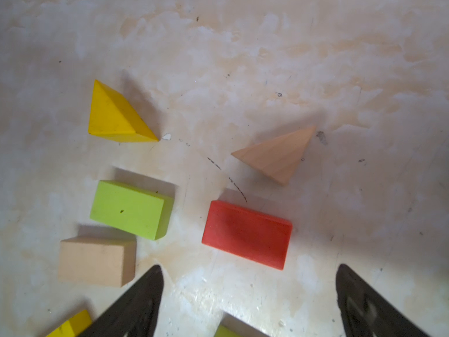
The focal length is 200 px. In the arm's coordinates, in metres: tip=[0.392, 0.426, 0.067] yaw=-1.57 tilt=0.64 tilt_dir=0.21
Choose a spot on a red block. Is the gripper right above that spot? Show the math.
Red block: at (253, 234)
Spot straight below the gripper: (255, 256)
Gap right in the picture ≈ -0.002 m
Gap up in the picture ≈ 0.014 m
Picture right, in the arm's axes = (cos(yaw), sin(yaw)) = (cos(-1.57), sin(-1.57)) = (0.001, -1.000)
Picture up, in the arm's axes = (-sin(yaw), cos(yaw)) = (1.000, 0.001)
Move = gap right · picture right + gap up · picture up = -0.002 · (0.001, -1.000) + 0.014 · (1.000, 0.001) = (0.014, 0.002) m
Goal = tip + move = (0.392, 0.426) + (0.014, 0.002) = (0.406, 0.428) m
Length of the move = √(0.014² + 0.002²) = 0.014 m
Lined up (within 0.02 m)? 0.014 < 0.02, so yes
